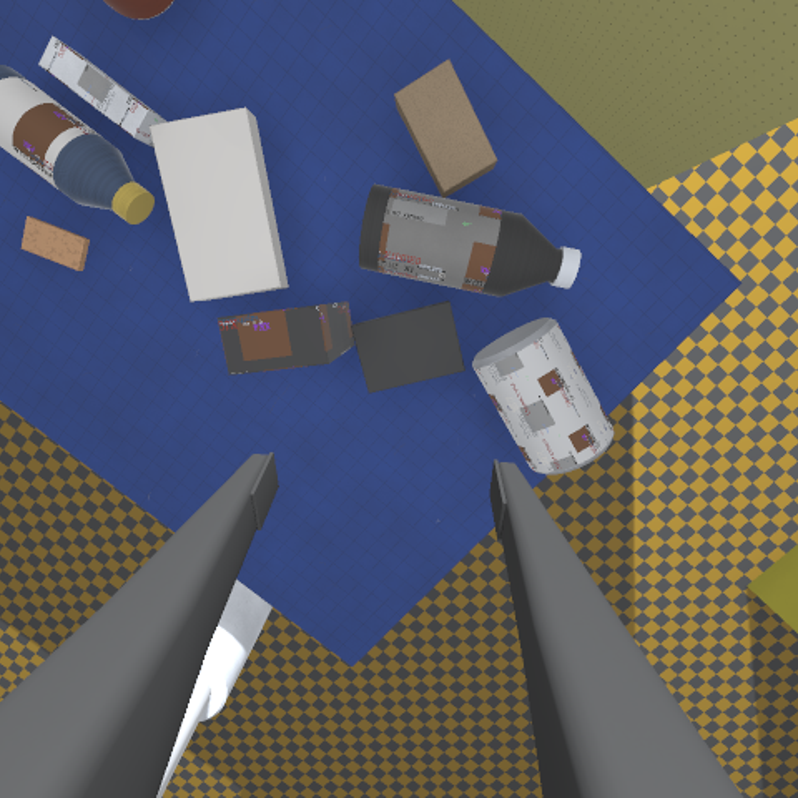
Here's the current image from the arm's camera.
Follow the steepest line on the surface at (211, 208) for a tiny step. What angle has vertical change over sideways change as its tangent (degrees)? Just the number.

0

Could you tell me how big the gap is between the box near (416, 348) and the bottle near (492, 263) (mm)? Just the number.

11

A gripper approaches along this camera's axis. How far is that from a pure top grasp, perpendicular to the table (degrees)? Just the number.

13

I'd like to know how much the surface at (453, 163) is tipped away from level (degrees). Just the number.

0

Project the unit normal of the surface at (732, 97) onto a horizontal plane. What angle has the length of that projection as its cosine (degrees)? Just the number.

0

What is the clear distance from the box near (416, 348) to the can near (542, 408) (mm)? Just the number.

7

